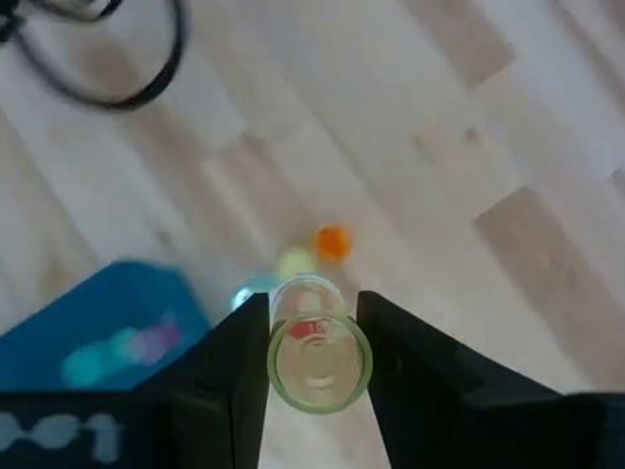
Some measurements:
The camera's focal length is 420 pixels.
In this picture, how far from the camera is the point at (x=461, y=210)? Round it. Roughly 30 centimeters from the viewpoint.
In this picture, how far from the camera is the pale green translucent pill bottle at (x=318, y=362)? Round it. Roughly 9 centimeters from the viewpoint.
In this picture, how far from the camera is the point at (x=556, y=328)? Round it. Roughly 30 centimeters from the viewpoint.
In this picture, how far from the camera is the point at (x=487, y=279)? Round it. Roughly 30 centimeters from the viewpoint.
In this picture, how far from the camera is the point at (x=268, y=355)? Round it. Roughly 9 centimeters from the viewpoint.
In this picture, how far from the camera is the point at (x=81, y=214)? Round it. Roughly 31 centimeters from the viewpoint.
